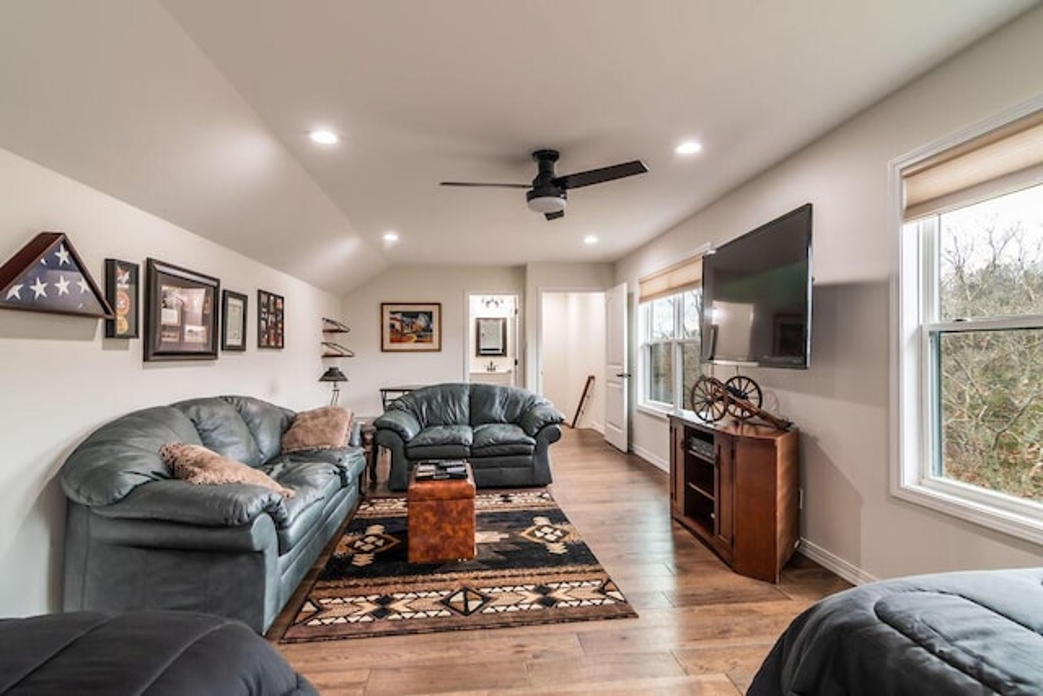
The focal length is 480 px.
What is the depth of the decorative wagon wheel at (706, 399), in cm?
313.3
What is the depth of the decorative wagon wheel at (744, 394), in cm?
331.2
